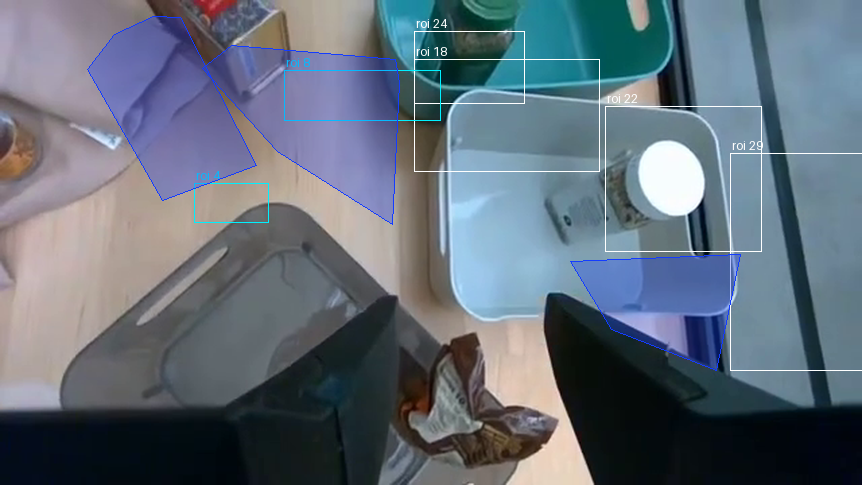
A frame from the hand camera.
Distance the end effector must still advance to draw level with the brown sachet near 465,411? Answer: 8.6 centimeters
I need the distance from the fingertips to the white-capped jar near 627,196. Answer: 19.5 centimeters
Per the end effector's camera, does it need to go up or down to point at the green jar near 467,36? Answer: Up
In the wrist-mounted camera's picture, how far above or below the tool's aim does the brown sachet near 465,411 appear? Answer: 10.7 centimeters down
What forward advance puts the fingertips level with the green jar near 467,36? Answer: 19.3 centimeters
